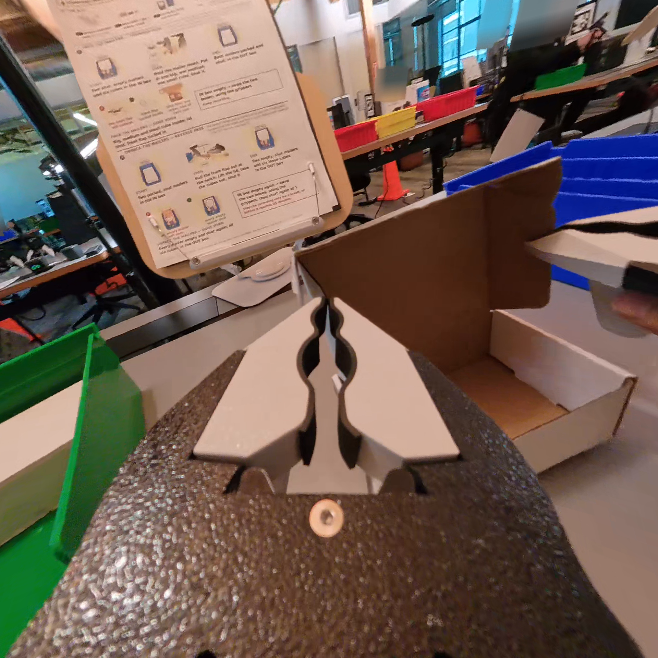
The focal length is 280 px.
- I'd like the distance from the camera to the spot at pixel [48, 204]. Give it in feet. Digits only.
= 14.0
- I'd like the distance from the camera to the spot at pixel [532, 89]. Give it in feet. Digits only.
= 9.0
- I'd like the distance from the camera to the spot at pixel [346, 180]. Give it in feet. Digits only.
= 1.5
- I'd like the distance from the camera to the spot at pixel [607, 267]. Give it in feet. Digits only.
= 0.4
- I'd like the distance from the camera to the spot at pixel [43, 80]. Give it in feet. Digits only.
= 12.7
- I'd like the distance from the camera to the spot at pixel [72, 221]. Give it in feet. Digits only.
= 7.6
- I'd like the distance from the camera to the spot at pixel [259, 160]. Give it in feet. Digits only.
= 1.4
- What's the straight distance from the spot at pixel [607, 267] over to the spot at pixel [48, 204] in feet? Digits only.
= 21.0
